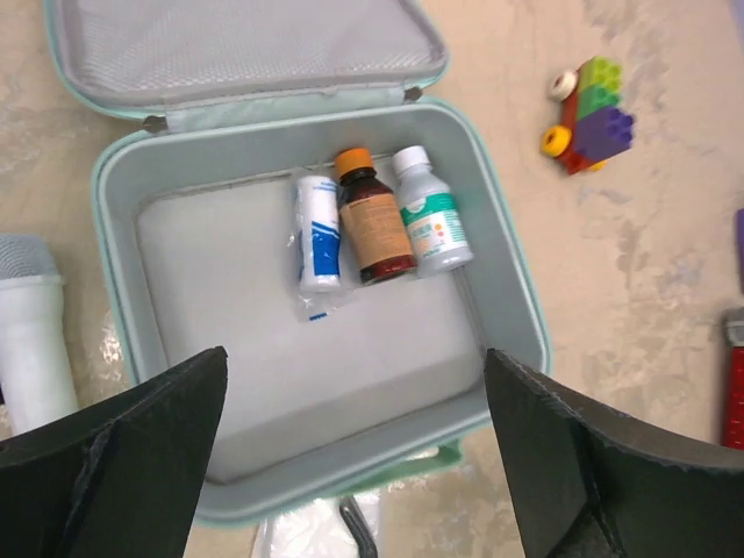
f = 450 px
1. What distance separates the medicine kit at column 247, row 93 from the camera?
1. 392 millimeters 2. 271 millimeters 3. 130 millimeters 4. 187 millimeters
2
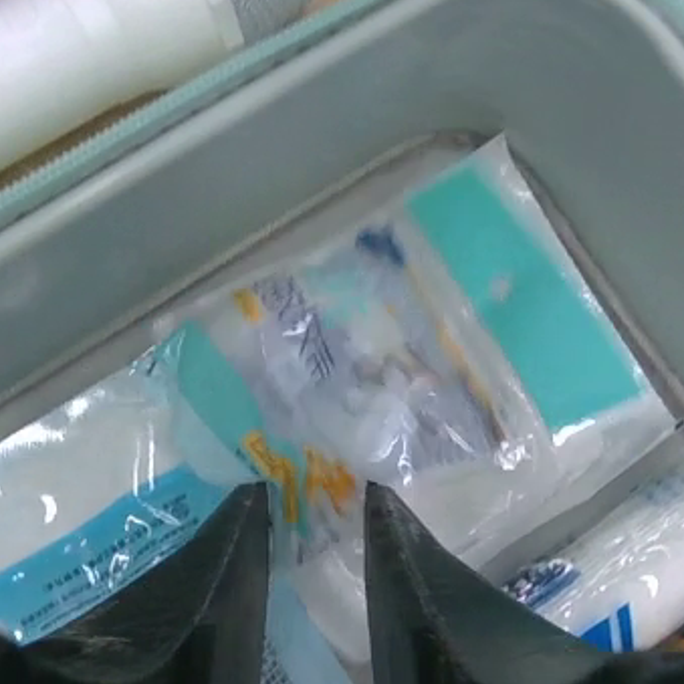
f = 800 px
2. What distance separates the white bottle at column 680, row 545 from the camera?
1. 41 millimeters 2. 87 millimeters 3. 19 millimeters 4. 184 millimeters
4
